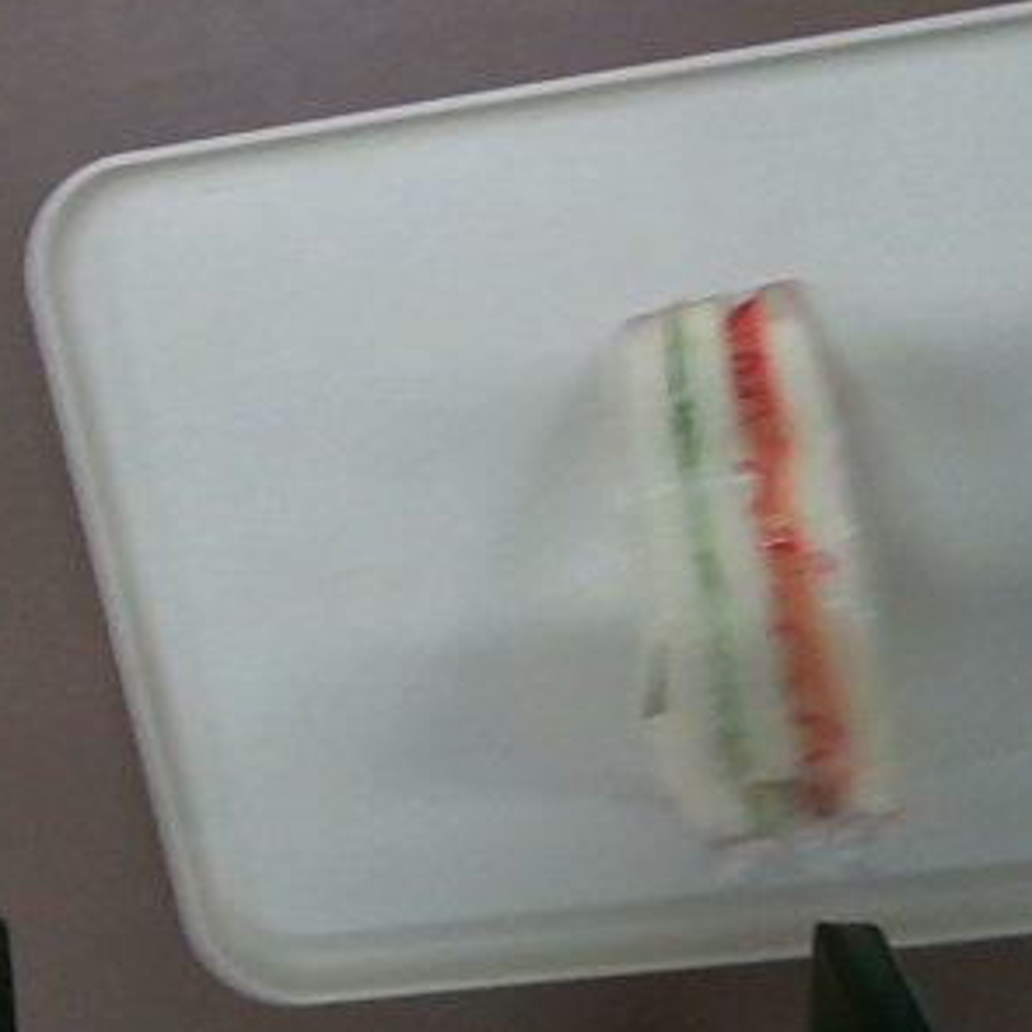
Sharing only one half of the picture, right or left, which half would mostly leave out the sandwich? left
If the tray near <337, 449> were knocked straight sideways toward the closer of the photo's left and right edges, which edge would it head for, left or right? left
